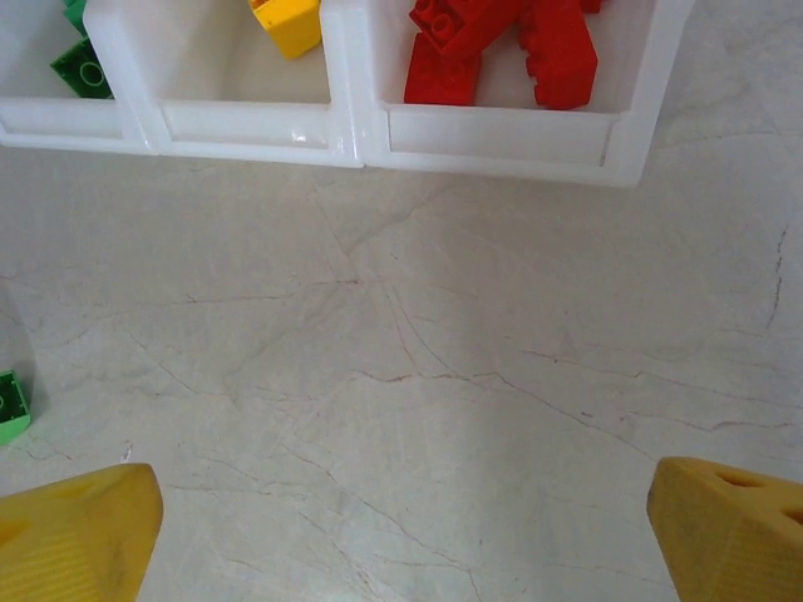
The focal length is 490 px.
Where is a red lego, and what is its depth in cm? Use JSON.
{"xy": [439, 80], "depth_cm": 23.3}
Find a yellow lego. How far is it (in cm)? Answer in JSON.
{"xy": [291, 21], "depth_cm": 26.1}
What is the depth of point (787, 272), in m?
0.203
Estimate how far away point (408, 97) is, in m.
0.238
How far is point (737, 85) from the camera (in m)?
0.222
